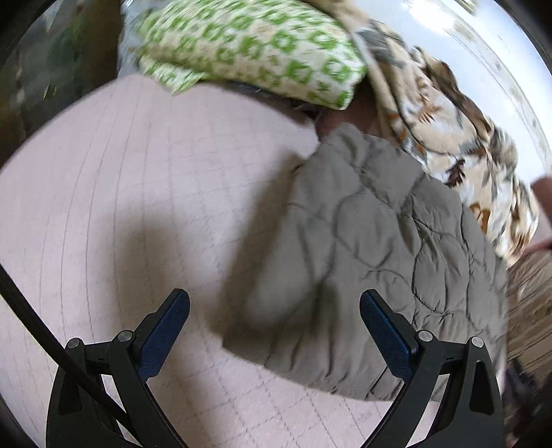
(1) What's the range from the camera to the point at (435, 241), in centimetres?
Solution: 18.5
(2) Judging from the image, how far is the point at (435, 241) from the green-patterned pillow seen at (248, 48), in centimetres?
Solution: 39.8
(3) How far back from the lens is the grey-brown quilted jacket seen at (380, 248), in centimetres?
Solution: 16.5
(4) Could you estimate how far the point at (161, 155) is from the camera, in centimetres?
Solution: 24.7
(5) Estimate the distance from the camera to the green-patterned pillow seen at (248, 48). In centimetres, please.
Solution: 26.3
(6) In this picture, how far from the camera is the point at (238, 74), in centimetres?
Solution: 32.5
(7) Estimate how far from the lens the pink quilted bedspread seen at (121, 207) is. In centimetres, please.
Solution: 19.0
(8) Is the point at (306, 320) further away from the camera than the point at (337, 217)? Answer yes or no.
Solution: no
